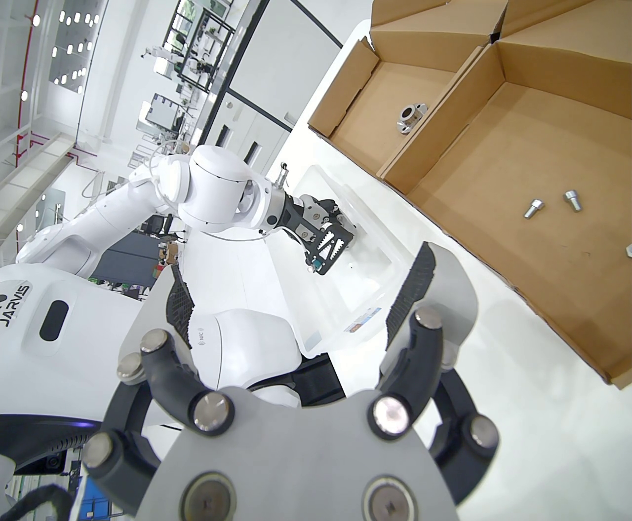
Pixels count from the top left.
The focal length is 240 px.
1. What is the direct line distance between pixel 161,314 and pixel 432,89?
A) 10.1 inches
B) 40.9 inches
C) 20.3 inches
C
2. What depth does the camera see pixel 95,87 at?
A) 197.1 inches
B) 99.6 inches
A
3. What's the depth to pixel 169,126?
A) 197.6 inches
B) 107.3 inches
A
4. Where along the depth axis is pixel 432,89, counting from the camera?
A) 15.4 inches
B) 7.3 inches
C) 32.3 inches
D) 3.5 inches
A
5. Which sits further from the lens, pixel 161,314 or pixel 153,11?
A) pixel 153,11
B) pixel 161,314
A
6. I need to know: is pixel 492,309 nearer the camera than pixel 414,354 is?
A) No
B) Yes
A
7. Measure how far pixel 95,87 and pixel 153,11 are from each other.
A) 16.2 inches
B) 27.8 inches
C) 47.7 inches
D) 81.9 inches
D
